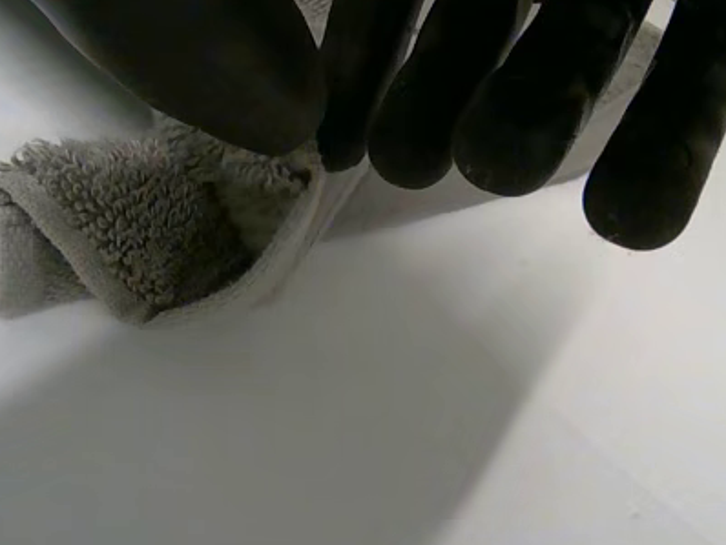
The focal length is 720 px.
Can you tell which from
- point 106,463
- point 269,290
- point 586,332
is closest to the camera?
point 106,463

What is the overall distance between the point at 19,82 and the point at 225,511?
11.5cm

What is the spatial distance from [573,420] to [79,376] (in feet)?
0.37

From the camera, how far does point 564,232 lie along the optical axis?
233 mm

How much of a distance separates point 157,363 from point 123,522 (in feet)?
0.10

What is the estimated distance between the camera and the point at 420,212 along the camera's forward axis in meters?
0.21

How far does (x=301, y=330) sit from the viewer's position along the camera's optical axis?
15.8cm

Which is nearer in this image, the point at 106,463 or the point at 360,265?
the point at 106,463

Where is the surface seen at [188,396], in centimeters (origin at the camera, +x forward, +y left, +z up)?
(13.7, 3.2, -2.3)

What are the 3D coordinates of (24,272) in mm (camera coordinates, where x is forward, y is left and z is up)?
(133, 60, 0)

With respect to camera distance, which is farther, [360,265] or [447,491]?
[360,265]

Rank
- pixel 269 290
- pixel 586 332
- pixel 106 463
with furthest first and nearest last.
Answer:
pixel 586 332 > pixel 269 290 > pixel 106 463

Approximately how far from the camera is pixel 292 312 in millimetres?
160

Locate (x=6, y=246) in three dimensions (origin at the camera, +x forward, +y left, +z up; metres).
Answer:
(0.129, 0.062, 0.005)

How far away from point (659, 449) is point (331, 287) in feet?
0.31

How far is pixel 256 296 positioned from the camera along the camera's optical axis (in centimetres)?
15.5

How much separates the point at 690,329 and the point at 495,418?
9.9 cm

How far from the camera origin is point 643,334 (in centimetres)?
21.3

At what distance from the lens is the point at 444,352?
0.563 ft

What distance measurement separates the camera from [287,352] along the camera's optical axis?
0.500 feet

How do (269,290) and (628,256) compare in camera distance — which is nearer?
(269,290)

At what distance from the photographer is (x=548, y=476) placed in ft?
0.52
